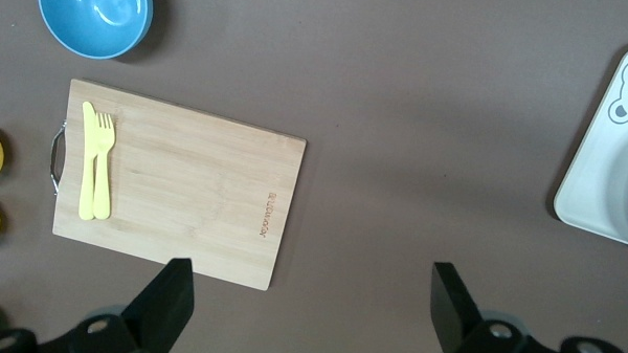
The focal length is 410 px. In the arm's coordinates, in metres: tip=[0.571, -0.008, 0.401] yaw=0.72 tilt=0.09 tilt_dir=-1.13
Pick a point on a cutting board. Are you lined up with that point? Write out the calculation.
Cutting board: at (203, 183)
Going straight down, the gripper lands at: (337, 125)
Error right in the picture ≈ -0.190 m
Error up in the picture ≈ -0.078 m
Picture right, in the arm's axes = (cos(yaw), sin(yaw)) = (cos(0.72), sin(0.72)) = (0.752, 0.659)
Picture up, in the arm's axes = (-sin(yaw), cos(yaw)) = (-0.659, 0.752)
Move = error right · picture right + error up · picture up = -0.190 · (0.752, 0.659) + (-0.078) · (-0.659, 0.752) = (-0.091, -0.184) m
Goal = tip + move = (0.571, -0.008) + (-0.091, -0.184) = (0.480, -0.192) m
Length of the move = √((-0.091)² + (-0.184)²) = 0.205 m
Lined up (within 0.02 m)? 0.205 ≥ 0.02, so no
